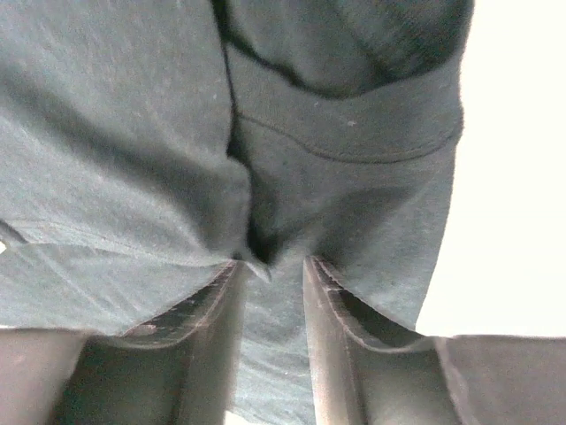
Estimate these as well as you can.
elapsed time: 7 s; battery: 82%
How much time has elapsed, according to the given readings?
7 s
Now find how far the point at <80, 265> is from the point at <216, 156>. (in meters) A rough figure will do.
0.18 metres
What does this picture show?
It shows a close-up of a gripper over rumpled dark grey fabric on a white surface.
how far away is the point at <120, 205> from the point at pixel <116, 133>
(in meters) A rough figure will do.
0.04 metres
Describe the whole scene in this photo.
Dark grey fabric with visible seams lies folded and wrinkled on a white surface. Blurry gripper fingers reach in from the bottom of the view, with their tips close to the fabric.
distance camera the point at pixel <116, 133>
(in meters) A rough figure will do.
0.14 metres
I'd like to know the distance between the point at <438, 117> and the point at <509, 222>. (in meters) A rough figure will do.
0.06 metres
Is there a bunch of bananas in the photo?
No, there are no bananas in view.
